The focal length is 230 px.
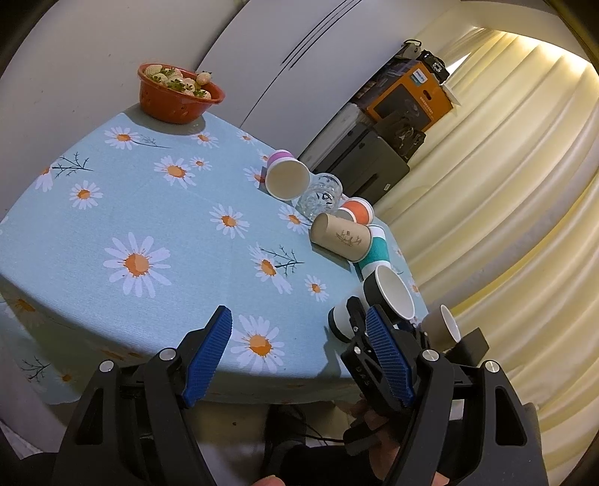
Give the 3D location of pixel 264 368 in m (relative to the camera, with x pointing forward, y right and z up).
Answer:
(0.187, -0.032, -0.107)

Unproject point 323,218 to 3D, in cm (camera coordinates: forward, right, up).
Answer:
(36.2, 3.7, 5.0)

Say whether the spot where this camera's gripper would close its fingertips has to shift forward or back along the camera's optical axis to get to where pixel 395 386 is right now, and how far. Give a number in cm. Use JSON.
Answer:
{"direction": "back", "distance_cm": 5.9}

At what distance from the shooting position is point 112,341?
0.118m

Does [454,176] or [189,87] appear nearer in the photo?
[189,87]

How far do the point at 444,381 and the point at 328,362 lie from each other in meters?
0.203

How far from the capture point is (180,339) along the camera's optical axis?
0.510 ft

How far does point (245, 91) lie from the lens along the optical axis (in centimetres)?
126.4

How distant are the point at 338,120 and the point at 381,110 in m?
0.358

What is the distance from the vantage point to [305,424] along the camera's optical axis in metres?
0.517

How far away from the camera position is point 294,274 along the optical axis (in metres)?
0.299

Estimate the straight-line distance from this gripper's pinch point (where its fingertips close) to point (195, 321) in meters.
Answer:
0.102

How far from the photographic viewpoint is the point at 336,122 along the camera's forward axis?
4.839ft

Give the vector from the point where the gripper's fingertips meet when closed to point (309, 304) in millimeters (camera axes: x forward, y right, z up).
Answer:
(152, 12, -32)

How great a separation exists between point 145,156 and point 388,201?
54.78 inches

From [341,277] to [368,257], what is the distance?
70 millimetres

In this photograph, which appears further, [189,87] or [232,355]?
[189,87]

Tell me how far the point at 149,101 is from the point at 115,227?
260mm

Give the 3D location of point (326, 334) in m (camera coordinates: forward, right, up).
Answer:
(0.267, 0.031, -0.102)

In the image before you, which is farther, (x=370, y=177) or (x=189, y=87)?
(x=370, y=177)

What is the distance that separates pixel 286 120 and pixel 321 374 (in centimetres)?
164.0

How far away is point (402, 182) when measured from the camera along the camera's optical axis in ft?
4.357

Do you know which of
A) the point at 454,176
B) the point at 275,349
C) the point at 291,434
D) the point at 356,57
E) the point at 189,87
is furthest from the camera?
the point at 356,57

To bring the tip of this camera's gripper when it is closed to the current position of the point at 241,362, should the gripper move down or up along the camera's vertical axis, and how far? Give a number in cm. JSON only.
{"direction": "down", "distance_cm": 6.2}

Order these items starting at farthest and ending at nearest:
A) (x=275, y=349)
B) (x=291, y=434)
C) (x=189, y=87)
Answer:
(x=291, y=434) → (x=189, y=87) → (x=275, y=349)

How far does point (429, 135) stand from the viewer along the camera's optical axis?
1.252m
